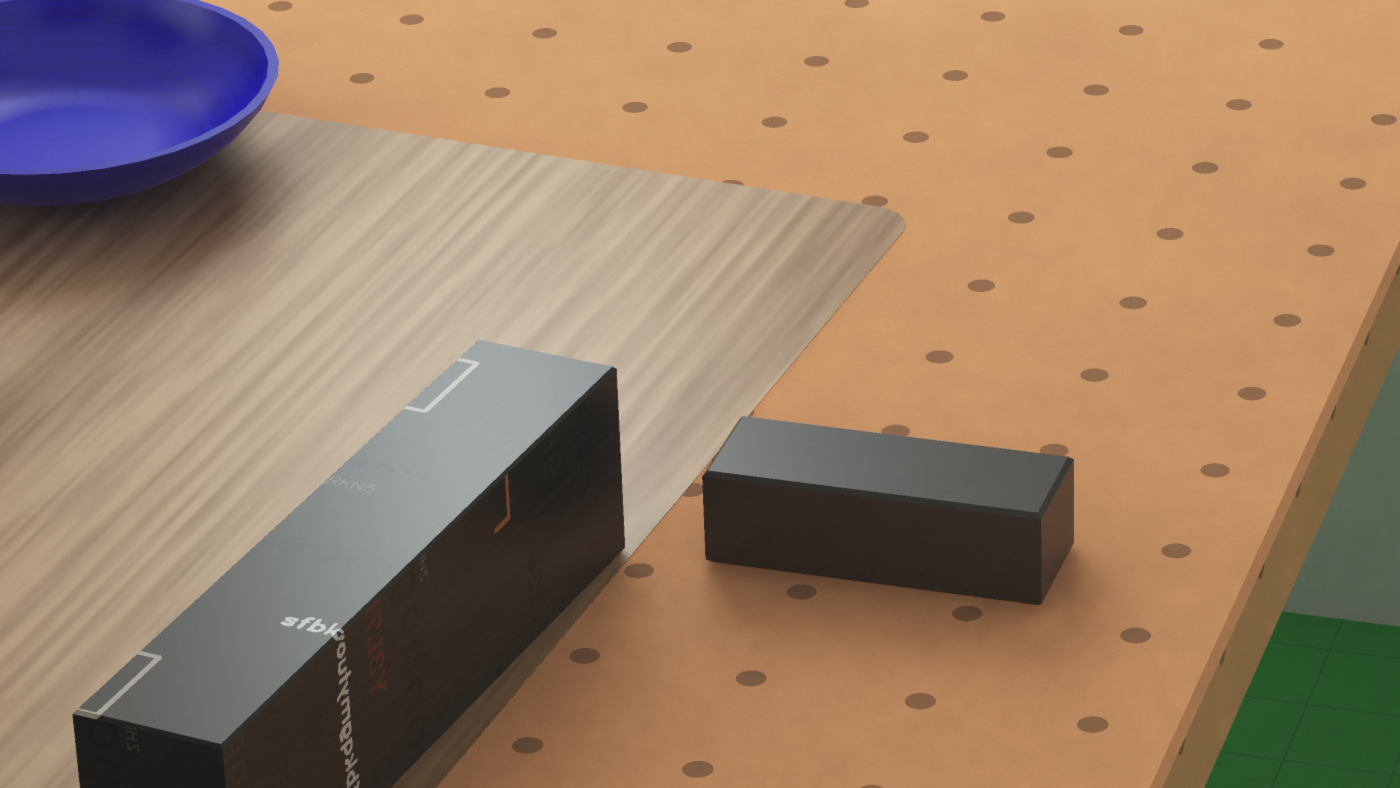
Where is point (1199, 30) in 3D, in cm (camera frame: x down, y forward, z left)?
(-10.4, 163.9, -14.3)

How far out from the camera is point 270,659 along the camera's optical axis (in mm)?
1249

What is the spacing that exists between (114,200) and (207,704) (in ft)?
1.173

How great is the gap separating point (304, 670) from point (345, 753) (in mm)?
33

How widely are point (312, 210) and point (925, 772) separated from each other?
0.333 meters

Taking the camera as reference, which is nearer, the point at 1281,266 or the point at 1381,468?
the point at 1281,266

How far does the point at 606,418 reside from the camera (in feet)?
4.475

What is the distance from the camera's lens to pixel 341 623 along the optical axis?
1.262 metres

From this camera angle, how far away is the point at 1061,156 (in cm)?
157.0

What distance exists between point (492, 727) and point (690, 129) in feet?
1.039

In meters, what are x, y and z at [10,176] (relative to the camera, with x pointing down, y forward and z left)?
(-0.058, 1.528, 0.184)

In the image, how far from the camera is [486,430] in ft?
4.388

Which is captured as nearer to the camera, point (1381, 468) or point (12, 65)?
point (12, 65)

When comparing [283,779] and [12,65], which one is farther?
[12,65]

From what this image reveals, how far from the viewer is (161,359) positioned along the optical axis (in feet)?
4.867

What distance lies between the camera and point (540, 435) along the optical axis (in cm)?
133.5

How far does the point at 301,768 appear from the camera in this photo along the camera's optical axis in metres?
1.254

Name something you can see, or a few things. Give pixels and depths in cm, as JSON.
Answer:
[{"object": "box", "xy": [380, 592], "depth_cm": 127.4}]
